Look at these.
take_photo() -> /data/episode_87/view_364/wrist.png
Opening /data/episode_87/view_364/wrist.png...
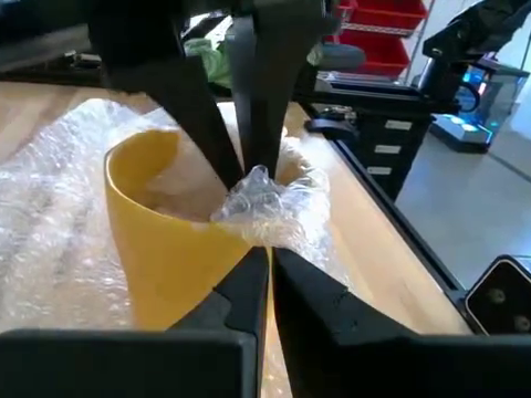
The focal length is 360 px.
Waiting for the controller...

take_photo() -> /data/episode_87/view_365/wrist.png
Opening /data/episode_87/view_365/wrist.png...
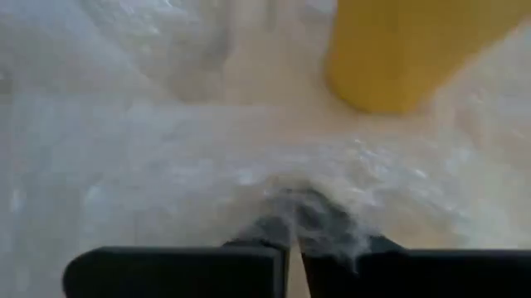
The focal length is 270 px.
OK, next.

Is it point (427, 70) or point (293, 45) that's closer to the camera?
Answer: point (427, 70)
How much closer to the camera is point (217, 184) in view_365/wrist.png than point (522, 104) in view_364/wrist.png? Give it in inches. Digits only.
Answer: 102.5
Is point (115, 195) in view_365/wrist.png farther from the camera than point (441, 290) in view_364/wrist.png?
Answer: No
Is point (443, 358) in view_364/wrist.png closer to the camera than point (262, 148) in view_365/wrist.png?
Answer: Yes
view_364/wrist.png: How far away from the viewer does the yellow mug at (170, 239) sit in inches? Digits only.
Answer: 4.8
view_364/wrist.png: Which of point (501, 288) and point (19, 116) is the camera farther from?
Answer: point (19, 116)
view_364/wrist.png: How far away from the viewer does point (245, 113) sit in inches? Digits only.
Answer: 5.3
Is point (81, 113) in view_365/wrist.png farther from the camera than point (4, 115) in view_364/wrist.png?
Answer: No
